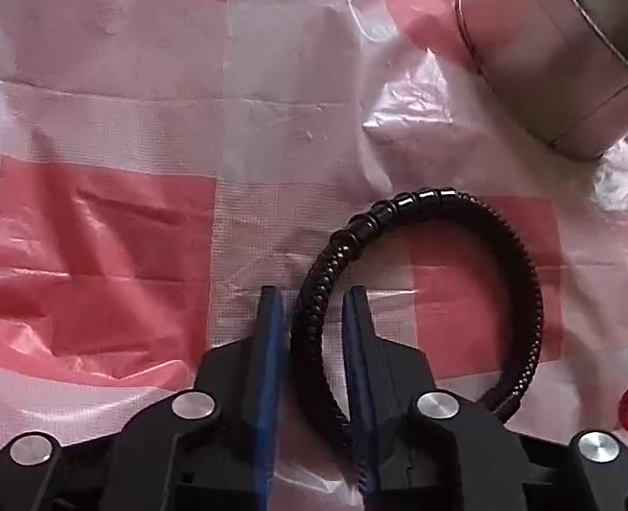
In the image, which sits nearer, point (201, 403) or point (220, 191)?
point (201, 403)

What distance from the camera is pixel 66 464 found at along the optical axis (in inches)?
2.82

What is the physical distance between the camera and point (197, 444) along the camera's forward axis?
0.251 feet

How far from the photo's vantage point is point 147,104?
0.126 meters

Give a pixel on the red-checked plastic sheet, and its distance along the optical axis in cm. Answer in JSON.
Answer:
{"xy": [104, 213], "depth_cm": 12.0}

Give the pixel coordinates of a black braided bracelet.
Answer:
(490,230)

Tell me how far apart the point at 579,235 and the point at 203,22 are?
0.143 meters

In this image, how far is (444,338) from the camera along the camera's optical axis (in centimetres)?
14.4

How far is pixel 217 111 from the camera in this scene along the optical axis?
13.2cm

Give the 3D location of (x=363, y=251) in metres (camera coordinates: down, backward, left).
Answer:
(-0.001, -0.138, -0.013)

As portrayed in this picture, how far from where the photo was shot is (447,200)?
0.146 m

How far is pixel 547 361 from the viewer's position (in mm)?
155

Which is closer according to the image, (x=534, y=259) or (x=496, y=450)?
(x=496, y=450)

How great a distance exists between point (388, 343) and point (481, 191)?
7.4 cm

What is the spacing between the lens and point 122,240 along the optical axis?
0.121 meters

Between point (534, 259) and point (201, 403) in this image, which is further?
point (534, 259)

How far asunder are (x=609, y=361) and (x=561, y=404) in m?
0.028

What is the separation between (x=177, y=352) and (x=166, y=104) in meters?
0.062

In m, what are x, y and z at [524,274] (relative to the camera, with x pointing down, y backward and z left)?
(0.007, -0.152, -0.064)
